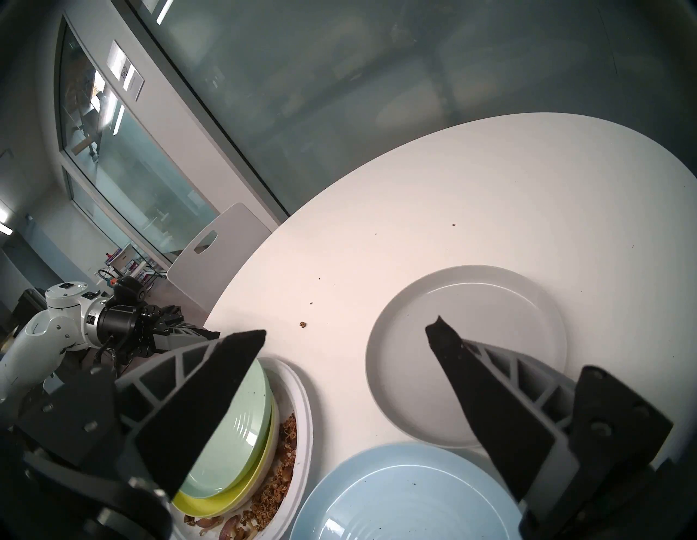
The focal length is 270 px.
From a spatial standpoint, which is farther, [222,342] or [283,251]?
[283,251]

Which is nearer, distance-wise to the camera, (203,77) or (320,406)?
(320,406)

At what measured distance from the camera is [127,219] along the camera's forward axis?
11.202 ft

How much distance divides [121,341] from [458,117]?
919 mm

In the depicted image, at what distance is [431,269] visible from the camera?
1.121 feet

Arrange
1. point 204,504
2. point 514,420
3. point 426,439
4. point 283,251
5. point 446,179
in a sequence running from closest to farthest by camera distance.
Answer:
point 514,420, point 426,439, point 204,504, point 446,179, point 283,251

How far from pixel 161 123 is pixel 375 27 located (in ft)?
3.805

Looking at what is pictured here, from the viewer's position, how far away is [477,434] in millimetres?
74

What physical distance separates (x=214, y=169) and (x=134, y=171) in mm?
1596

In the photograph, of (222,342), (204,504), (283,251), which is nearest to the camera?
(222,342)

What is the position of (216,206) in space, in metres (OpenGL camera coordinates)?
(-0.784, 0.353, -1.569)

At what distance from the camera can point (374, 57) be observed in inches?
27.24

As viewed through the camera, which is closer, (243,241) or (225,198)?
(243,241)

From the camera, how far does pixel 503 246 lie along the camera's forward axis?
30.5 centimetres

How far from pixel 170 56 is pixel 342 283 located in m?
1.299

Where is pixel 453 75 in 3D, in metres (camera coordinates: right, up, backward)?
(0.290, 0.503, -0.639)

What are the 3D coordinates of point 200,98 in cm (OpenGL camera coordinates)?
(-63.8, 73.4, -105.7)

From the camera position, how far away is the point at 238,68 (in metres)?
0.879

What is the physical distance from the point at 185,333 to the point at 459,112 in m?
0.844

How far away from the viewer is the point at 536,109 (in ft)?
1.924

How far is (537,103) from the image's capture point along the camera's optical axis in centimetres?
57.4

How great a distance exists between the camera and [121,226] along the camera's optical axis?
10.976 ft

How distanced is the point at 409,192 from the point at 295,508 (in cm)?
50.6
